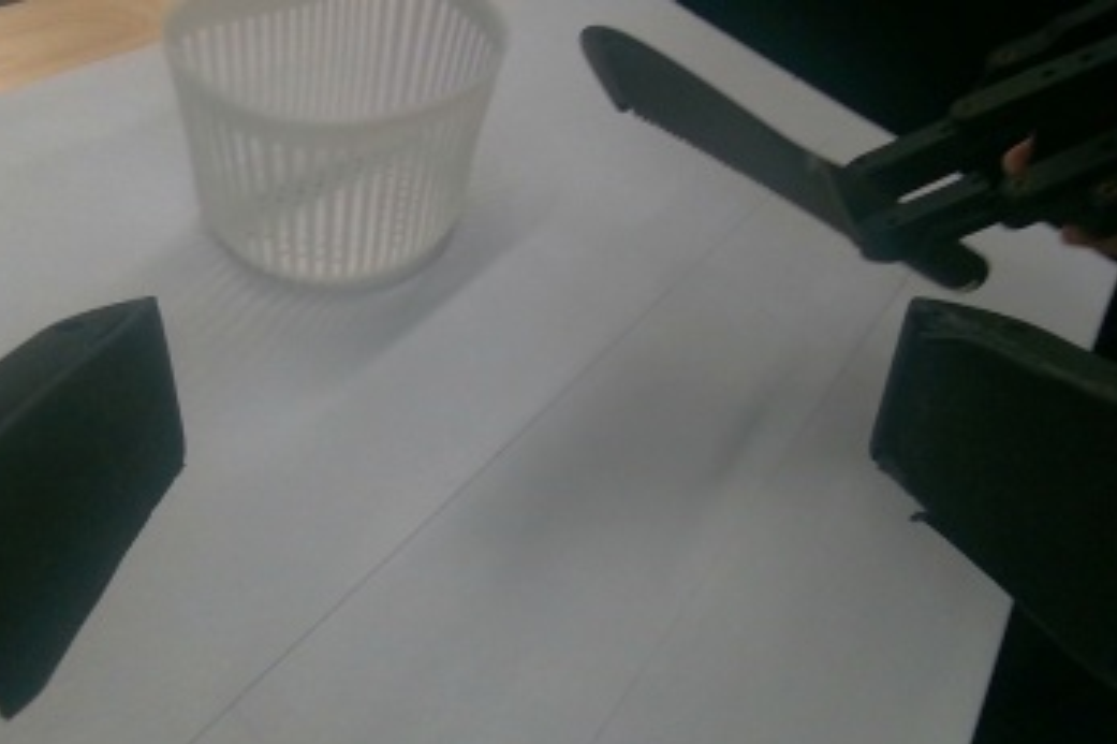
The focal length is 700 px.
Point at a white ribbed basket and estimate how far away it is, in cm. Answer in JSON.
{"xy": [333, 88], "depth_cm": 33.4}
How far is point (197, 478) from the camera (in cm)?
25.1
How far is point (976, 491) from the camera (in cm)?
7.4
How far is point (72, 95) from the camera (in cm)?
34.8
